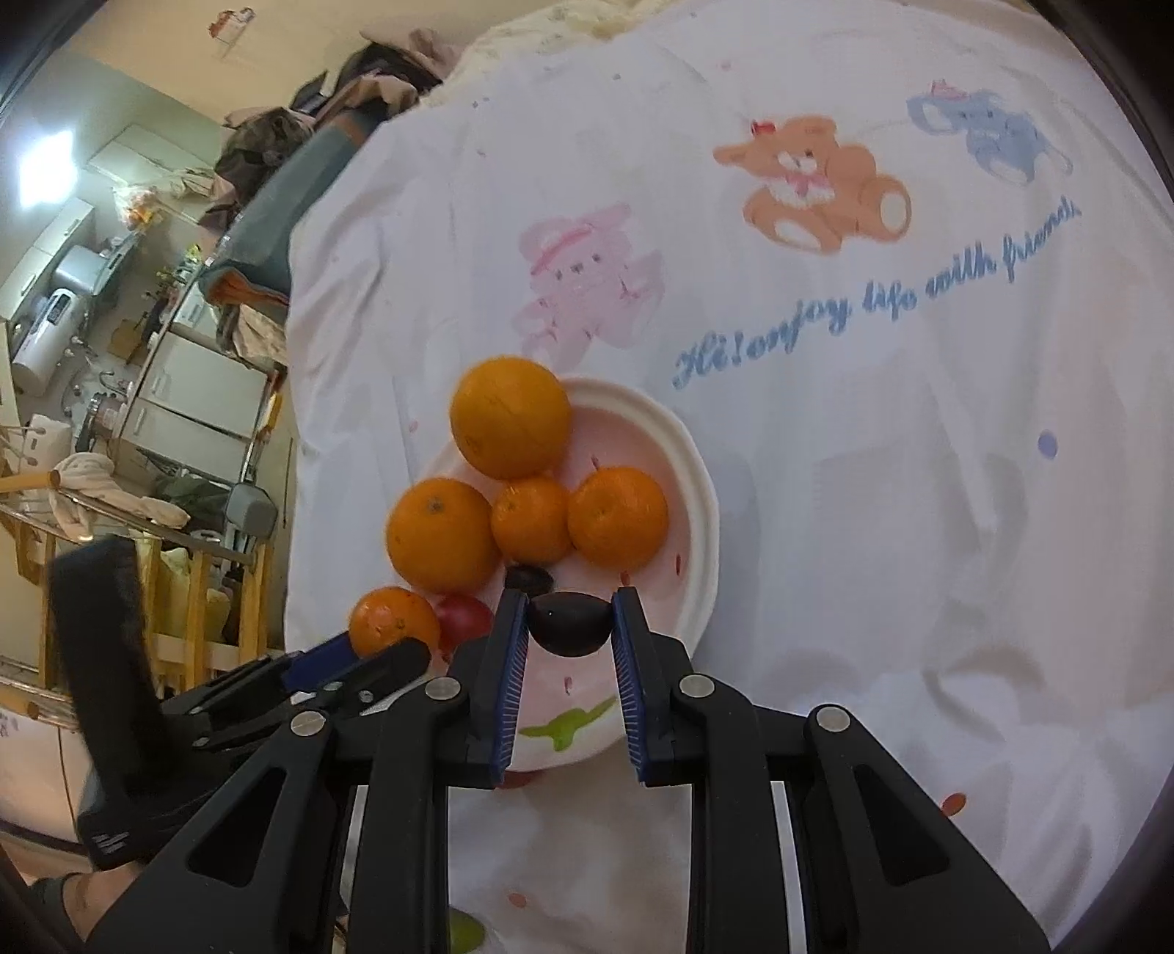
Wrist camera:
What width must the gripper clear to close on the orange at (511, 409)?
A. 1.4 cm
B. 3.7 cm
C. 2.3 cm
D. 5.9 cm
D. 5.9 cm
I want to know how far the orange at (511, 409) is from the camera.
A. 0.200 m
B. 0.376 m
A. 0.200 m
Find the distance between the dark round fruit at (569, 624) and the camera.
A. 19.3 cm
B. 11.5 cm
B. 11.5 cm
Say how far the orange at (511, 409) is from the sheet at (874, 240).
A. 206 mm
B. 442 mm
A. 206 mm
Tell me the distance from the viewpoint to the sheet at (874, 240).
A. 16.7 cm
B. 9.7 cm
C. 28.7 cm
A. 16.7 cm
